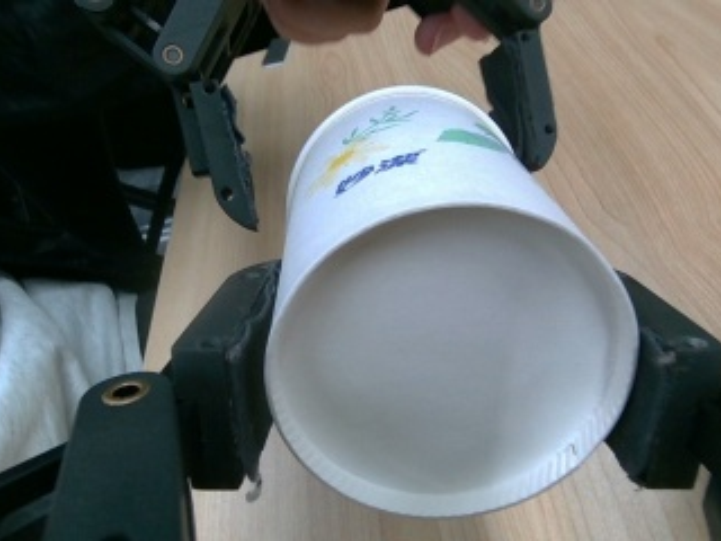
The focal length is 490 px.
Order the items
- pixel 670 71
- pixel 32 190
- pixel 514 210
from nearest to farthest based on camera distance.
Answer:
pixel 514 210
pixel 670 71
pixel 32 190

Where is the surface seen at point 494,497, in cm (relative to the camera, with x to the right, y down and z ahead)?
(2.1, 3.5, 7.5)

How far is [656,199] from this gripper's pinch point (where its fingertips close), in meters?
0.19

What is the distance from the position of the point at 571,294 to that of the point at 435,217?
22mm

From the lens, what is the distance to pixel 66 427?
24.8 centimetres

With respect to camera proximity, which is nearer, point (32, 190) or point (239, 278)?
point (239, 278)

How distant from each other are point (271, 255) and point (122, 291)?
0.485ft

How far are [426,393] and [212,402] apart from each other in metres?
0.03

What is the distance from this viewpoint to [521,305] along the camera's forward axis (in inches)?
2.65

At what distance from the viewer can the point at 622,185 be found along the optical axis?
252mm

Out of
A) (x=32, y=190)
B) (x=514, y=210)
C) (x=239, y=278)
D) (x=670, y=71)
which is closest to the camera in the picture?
(x=514, y=210)

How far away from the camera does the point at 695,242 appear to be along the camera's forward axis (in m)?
0.22

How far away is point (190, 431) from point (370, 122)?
62 mm

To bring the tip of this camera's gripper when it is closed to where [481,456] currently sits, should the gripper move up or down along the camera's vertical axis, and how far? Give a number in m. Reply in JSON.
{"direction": "down", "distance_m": 0.022}

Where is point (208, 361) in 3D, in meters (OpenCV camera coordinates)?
(-0.021, 0.012, 0.068)

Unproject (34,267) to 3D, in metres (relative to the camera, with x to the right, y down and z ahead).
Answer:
(-0.219, -0.002, 0.340)

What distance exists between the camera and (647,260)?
0.724ft

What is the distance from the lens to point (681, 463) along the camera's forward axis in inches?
2.77

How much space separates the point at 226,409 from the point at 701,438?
0.07 meters

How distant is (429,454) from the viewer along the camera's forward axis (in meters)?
0.07

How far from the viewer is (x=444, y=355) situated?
0.07m

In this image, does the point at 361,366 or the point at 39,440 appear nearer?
the point at 361,366

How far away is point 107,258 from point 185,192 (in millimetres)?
77

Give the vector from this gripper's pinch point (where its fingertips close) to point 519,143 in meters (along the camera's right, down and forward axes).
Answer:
(0.034, -0.045, 0.034)

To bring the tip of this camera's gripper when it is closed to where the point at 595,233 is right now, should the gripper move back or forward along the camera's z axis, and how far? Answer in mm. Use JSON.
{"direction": "forward", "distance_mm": 126}

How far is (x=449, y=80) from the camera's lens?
354 millimetres

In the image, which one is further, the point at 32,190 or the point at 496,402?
the point at 32,190
